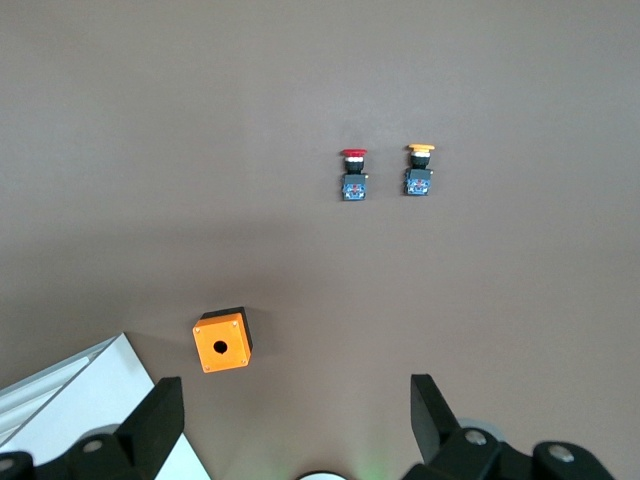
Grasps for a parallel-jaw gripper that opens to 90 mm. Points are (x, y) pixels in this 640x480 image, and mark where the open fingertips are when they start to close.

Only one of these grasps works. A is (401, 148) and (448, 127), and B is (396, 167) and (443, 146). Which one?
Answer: B

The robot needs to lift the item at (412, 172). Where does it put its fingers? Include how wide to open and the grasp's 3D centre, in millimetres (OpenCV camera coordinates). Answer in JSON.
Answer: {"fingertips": [[399, 168], [434, 172]], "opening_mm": 56, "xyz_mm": [149, -112, 609]}

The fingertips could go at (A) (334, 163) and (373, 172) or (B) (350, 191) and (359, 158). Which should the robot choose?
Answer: A

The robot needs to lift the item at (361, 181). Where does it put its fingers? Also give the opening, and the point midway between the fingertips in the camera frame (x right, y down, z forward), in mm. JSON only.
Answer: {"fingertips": [[336, 175], [370, 175]], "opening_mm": 53, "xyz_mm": [48, -104, 608]}

